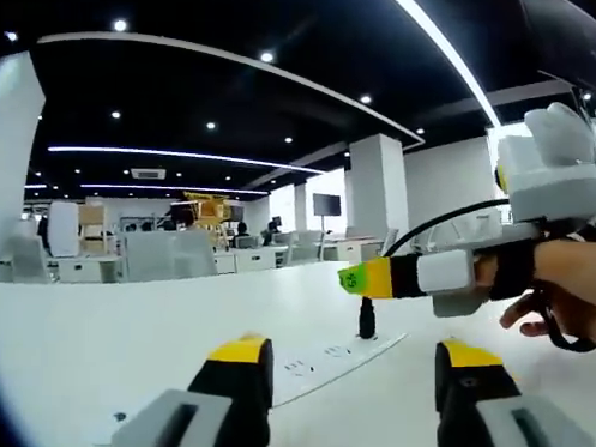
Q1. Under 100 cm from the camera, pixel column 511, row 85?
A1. nope

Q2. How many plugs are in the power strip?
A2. One.

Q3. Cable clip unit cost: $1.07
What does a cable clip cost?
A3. $1.07

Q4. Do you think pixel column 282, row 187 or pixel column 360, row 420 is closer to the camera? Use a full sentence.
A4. Measured from the camera, the closer of pixel column 282, row 187 and pixel column 360, row 420 is pixel column 360, row 420.

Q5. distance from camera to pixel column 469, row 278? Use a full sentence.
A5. The distance between the lens and pixel column 469, row 278 is 11.1 cm.

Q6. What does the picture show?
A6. A wide-angle view of an office, with a white table in front holding a power strip, gripper fingers at the bottom edge, and a person's hand with another gripper device on the right.

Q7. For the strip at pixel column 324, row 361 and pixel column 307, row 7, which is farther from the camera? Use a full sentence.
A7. Between pixel column 307, row 7 and the strip at pixel column 324, row 361, the one that lies farther from the camera is pixel column 307, row 7.

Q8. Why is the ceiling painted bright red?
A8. It isn't red; it's black.

